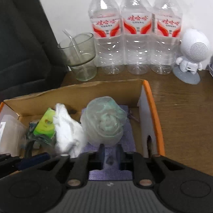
How far from the purple cloth at pixel (x=110, y=173) is the white robot-shaped speaker at pixel (x=192, y=52)? Use inches. A rough figure will do. -> 11
In terms of depth, which comes first from the camera: the purple cloth at pixel (x=110, y=173) or the white robot-shaped speaker at pixel (x=192, y=52)? -> purple cloth
Tell me how far into the scene the straw at pixel (x=79, y=55) sits, measured from the camera. Use inches. A rough figure will do. -> 10
Along the viewing direction, how far away is the orange-rimmed cardboard box at pixel (x=151, y=101)? Use inches. A rough figure will do. -> 6
Depth ordering question: point (x=205, y=150) in front of point (x=169, y=69) relative to the camera? Return a boolean. -> true
From the camera's point of view, is point (x=92, y=125) or point (x=156, y=166) farther away? -> point (x=92, y=125)
